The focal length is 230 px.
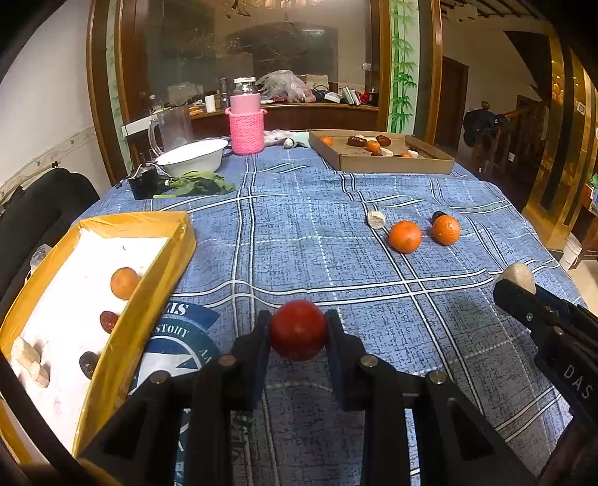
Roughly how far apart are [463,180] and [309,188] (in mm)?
301

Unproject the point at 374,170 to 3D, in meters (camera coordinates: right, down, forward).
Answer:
(0.142, -0.161, 0.385)

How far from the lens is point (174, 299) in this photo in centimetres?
18.5

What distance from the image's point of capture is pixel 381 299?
18.3 cm

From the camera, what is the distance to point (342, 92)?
73.7cm

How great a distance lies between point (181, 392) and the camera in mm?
64

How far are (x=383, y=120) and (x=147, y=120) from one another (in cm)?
104.7

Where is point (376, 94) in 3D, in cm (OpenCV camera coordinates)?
(33.6, -68.8, 74.9)

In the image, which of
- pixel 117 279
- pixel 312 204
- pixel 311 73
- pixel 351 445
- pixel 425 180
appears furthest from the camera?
pixel 311 73

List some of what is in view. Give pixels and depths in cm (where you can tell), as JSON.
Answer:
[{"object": "pink-sleeved jar", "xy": [245, 123], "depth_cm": 43.3}, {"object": "yellow tray", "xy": [149, 292], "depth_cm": 15.4}, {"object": "red round fruit", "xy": [298, 329], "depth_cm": 10.0}, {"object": "black chair", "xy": [33, 209]}, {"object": "glass jug", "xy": [170, 127]}, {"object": "white bowl", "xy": [190, 159], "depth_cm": 33.6}]

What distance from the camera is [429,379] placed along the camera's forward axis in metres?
0.062

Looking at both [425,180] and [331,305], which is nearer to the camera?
[331,305]

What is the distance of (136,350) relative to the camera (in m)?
0.130

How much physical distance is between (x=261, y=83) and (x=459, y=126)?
4.523m

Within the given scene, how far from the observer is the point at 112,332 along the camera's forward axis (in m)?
0.110

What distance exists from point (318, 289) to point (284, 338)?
0.098m

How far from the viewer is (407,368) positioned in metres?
0.134
